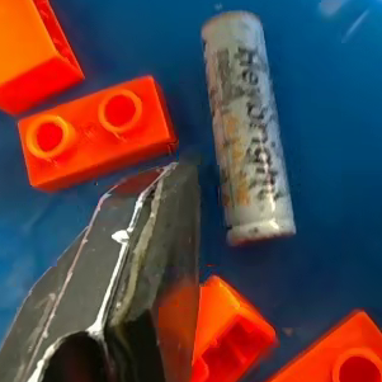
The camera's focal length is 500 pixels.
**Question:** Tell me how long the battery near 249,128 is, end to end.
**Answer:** 4.9 centimetres

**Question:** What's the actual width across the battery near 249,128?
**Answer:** 1.4 centimetres

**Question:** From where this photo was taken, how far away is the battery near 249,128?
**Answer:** 10.3 centimetres

